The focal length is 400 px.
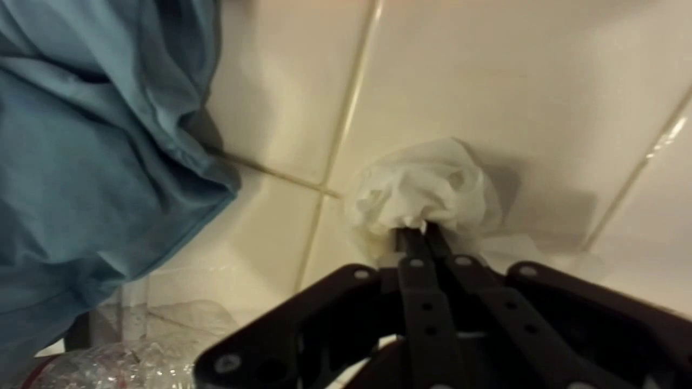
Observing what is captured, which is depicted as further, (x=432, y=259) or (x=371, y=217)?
(x=371, y=217)

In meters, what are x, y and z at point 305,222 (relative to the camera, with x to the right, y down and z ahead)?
(-0.020, 0.012, 0.184)

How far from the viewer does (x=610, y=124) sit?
14.3 cm

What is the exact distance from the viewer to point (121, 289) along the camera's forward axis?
228mm

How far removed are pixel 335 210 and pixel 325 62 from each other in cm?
6.4

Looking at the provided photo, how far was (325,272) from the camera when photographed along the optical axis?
7.62 inches

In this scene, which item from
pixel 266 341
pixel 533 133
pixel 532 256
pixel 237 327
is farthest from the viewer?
pixel 237 327

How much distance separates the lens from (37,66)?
13.2 cm

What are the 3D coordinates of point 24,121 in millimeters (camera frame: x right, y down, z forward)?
(-106, -25, 130)

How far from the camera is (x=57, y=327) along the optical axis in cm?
16.7

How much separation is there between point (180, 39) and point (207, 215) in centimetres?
7.1

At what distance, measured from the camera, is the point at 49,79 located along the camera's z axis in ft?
0.433

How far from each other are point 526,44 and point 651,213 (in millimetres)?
82

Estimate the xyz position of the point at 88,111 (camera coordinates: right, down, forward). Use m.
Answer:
(-0.089, -0.029, 0.136)

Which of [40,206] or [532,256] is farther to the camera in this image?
[532,256]

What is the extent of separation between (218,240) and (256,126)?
65mm

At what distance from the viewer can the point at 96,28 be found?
12.4 cm

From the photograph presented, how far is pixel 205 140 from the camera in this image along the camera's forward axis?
0.174 metres

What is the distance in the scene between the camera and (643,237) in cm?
15.8

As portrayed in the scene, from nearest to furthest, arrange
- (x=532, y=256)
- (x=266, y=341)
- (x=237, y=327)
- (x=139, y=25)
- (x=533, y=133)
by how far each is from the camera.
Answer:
1. (x=266, y=341)
2. (x=139, y=25)
3. (x=533, y=133)
4. (x=532, y=256)
5. (x=237, y=327)

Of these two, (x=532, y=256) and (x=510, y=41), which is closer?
(x=510, y=41)

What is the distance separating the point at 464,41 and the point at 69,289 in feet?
0.619

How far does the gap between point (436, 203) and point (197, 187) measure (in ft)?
0.313
